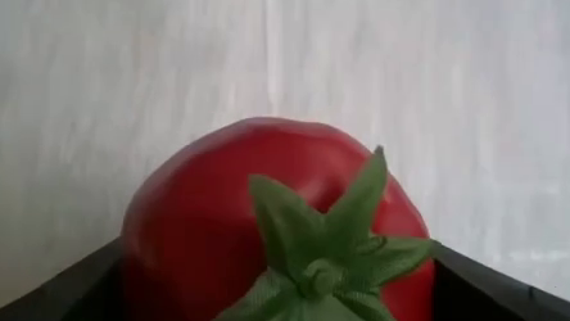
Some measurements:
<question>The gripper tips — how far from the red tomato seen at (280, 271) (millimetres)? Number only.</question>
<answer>39</answer>
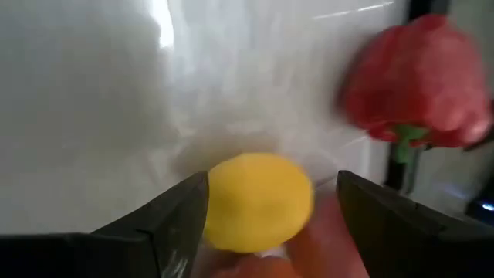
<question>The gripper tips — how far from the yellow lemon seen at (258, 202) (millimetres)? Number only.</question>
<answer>17</answer>
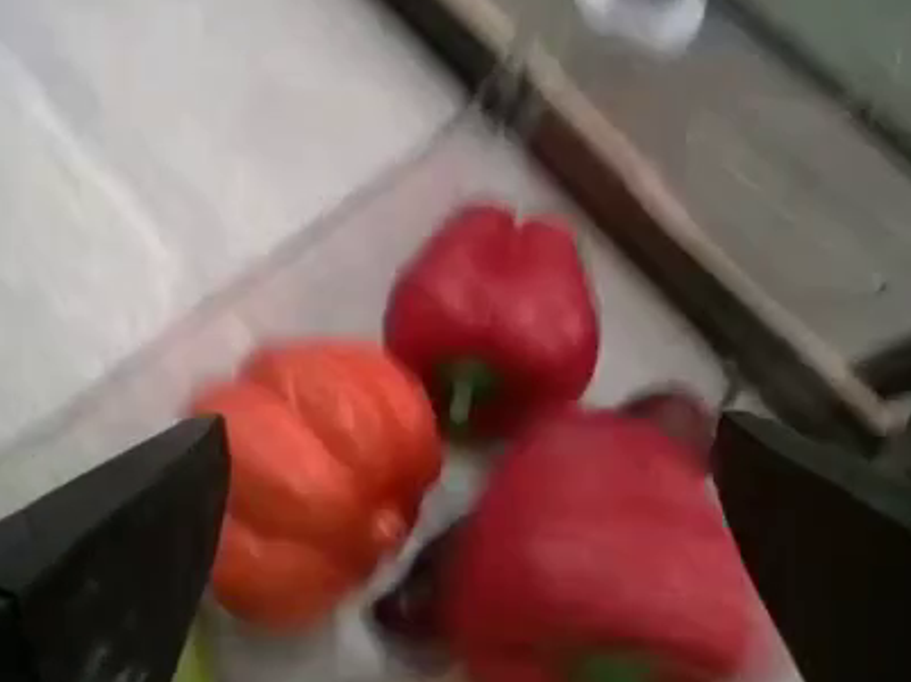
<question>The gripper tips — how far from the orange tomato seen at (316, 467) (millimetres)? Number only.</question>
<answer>86</answer>
